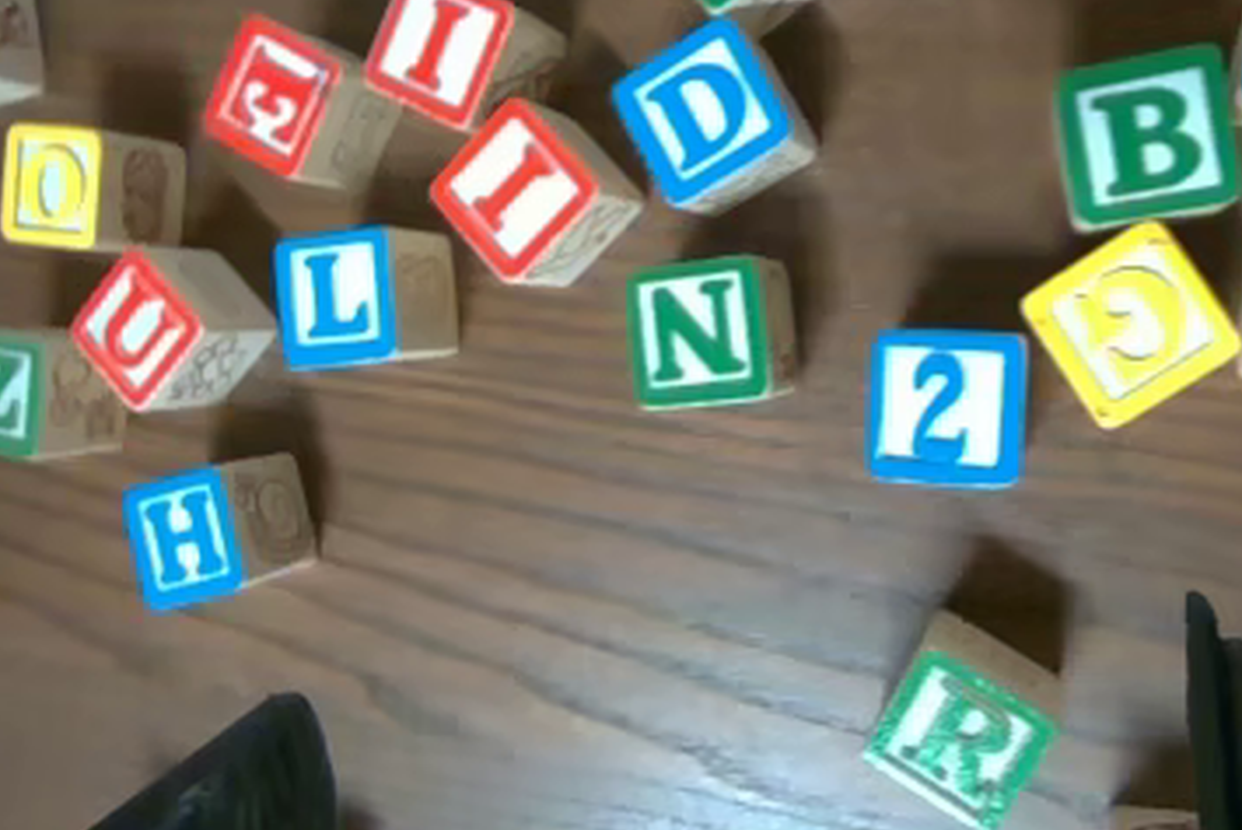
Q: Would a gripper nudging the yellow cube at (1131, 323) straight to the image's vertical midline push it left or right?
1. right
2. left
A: 2.
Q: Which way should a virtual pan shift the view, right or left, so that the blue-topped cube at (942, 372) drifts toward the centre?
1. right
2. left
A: 1.
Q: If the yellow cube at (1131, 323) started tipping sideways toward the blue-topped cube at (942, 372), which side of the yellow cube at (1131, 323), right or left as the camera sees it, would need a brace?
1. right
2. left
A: 2.
